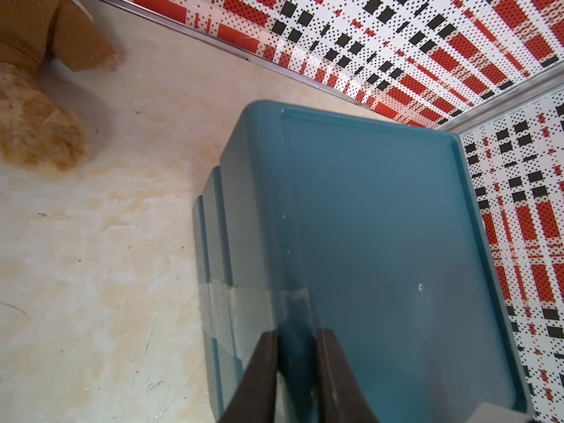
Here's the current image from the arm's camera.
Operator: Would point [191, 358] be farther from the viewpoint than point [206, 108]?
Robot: no
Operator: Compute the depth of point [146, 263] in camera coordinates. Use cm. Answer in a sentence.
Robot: I'd estimate 26.6 centimetres.
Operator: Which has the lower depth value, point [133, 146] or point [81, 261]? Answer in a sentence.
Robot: It's point [81, 261].
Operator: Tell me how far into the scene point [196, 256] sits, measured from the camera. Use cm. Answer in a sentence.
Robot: It's about 28.0 centimetres away.
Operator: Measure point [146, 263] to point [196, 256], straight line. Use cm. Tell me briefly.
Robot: About 5.1 centimetres apart.
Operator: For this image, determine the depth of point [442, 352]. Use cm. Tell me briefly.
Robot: Looks like 13.8 centimetres.
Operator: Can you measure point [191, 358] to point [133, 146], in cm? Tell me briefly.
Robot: Roughly 23.5 centimetres.
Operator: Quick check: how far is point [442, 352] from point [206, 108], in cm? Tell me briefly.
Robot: Around 35.8 centimetres.
